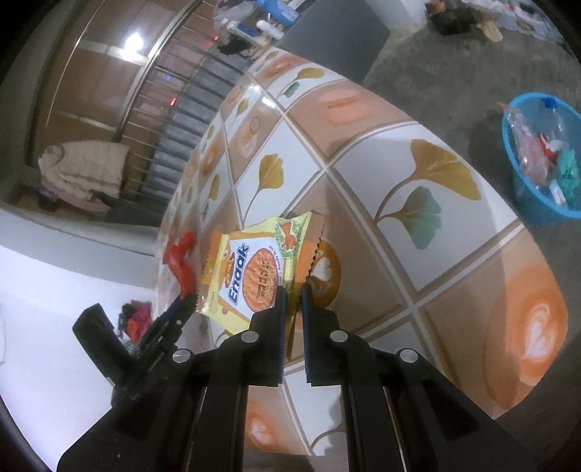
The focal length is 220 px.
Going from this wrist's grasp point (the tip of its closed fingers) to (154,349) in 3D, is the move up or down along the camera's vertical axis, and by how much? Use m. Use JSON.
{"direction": "down", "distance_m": 0.067}

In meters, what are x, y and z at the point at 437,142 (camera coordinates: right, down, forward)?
(0.078, -0.054, 0.098)

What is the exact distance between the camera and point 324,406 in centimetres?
9.8

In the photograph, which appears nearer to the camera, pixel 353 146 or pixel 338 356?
pixel 338 356

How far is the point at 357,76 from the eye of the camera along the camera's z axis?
0.731 metres

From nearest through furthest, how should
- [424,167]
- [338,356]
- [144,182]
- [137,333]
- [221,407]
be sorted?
1. [221,407]
2. [338,356]
3. [424,167]
4. [137,333]
5. [144,182]

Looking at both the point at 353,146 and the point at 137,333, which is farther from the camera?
the point at 137,333

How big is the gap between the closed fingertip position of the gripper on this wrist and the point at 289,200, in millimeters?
71

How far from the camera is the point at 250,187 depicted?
0.683 feet

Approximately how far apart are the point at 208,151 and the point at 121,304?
1.408m

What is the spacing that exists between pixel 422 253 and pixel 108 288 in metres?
1.590

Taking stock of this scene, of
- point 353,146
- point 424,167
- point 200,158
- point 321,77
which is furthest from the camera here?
point 200,158

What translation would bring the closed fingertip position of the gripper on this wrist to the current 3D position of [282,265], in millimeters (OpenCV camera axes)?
(-10, -21, 5)

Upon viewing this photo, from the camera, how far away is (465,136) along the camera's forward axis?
1.438ft

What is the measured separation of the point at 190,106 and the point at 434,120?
213.2 centimetres

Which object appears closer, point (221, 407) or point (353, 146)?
point (221, 407)

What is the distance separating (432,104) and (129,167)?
257.7cm

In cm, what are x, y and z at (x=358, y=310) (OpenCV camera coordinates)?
(3.0, 3.4, 10.1)

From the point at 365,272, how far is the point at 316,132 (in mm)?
108

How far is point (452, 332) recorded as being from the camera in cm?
6.7

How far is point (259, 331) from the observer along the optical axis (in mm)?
88

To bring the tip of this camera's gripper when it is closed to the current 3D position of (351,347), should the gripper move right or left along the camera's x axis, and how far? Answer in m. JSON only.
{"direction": "right", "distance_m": 0.019}

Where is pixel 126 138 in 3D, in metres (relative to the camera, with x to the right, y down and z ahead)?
(-1.730, -1.029, 1.616)

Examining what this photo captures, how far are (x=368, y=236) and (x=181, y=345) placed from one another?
1.035 ft

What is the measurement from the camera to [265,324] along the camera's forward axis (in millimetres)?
93

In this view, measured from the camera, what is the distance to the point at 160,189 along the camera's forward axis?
222.7cm

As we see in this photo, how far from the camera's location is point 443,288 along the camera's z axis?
0.244 ft
